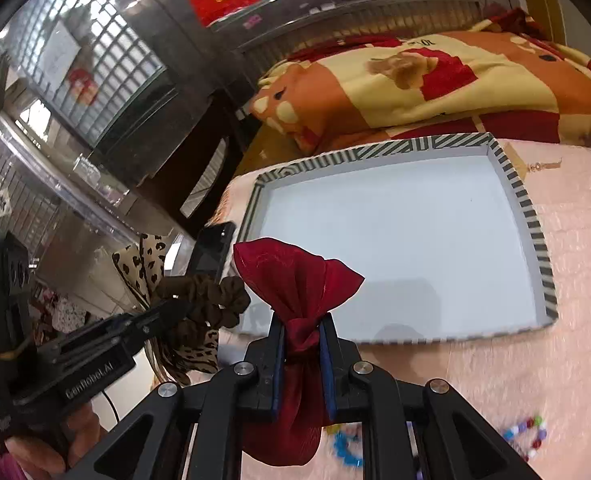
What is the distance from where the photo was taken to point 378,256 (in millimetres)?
242

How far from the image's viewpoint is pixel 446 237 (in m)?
0.22

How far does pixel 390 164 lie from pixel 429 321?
201mm

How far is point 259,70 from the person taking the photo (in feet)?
1.75

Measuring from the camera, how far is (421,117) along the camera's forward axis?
0.26 metres

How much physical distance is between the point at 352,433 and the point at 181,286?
17.6cm

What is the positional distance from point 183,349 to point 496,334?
0.24 m

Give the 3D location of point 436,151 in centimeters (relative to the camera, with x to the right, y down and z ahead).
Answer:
(17.3, -11.3, 25.8)

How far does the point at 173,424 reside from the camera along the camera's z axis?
48 millimetres

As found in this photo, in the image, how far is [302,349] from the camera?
0.10 meters

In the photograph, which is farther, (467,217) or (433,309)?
(467,217)

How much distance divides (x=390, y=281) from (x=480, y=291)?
0.292 ft

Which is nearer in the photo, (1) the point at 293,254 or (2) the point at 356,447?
(1) the point at 293,254

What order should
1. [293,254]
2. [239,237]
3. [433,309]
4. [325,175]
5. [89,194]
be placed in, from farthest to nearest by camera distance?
1. [89,194]
2. [325,175]
3. [239,237]
4. [433,309]
5. [293,254]

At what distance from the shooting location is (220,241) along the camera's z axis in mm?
362

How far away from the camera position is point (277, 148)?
1.572 ft

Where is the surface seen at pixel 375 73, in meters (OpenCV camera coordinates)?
(0.106, -0.225, 0.265)
